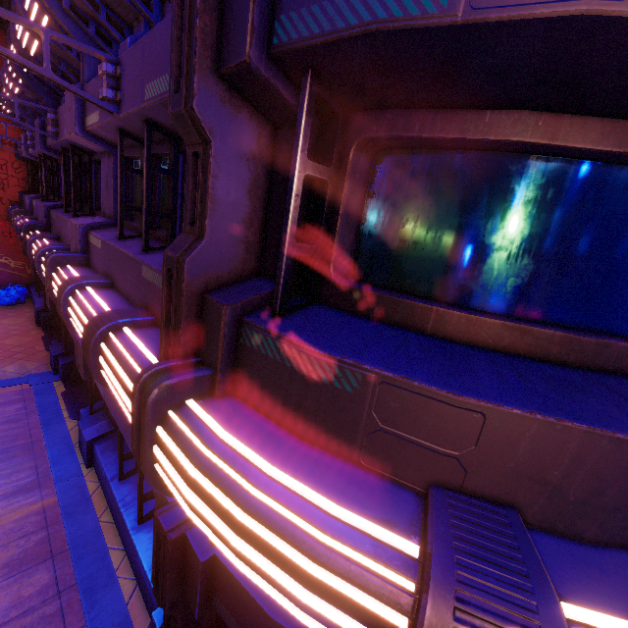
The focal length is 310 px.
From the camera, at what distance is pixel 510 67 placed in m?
1.52

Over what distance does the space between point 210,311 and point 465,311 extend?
1.82 meters

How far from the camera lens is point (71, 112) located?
5434mm

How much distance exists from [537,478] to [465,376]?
62 centimetres

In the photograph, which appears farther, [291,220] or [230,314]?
[230,314]

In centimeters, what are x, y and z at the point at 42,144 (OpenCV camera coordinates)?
(-748, -467, 866)

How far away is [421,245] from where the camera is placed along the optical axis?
230 cm

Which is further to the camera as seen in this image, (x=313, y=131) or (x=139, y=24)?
(x=139, y=24)

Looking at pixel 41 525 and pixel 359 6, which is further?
pixel 41 525

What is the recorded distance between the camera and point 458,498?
1716 mm

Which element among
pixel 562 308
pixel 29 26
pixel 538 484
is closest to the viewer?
pixel 538 484

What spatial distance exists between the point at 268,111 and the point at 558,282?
2356 mm

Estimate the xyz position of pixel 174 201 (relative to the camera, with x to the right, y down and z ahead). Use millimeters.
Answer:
(-1882, -1512, 4227)

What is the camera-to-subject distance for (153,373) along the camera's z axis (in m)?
2.33

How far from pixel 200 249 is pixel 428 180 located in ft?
5.68

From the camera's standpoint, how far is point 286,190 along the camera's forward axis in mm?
2502

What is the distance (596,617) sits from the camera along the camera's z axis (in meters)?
1.32

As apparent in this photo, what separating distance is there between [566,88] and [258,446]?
2.57 meters

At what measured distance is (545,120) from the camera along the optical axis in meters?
1.74

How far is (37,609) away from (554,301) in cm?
773

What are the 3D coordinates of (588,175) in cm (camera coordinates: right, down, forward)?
(167, -84, 191)

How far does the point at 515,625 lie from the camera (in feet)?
3.99

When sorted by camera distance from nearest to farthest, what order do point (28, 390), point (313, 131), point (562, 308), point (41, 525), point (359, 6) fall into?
point (359, 6), point (562, 308), point (313, 131), point (41, 525), point (28, 390)
